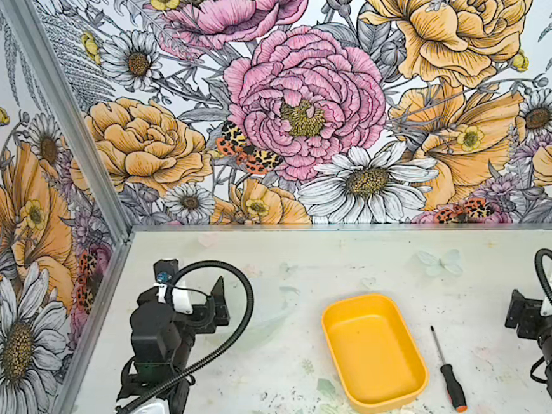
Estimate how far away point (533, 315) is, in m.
0.814
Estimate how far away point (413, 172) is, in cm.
114.5
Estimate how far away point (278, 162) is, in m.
1.126
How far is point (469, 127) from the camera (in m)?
1.058
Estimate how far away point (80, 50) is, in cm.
92.3
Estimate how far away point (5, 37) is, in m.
0.836
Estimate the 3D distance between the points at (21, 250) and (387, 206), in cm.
80.2
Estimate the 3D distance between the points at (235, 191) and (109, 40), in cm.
41.0
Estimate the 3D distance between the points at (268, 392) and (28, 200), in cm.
57.7
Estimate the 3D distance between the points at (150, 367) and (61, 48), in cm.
66.6
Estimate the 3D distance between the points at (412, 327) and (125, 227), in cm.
77.6
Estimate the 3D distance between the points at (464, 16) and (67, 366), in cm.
106.5
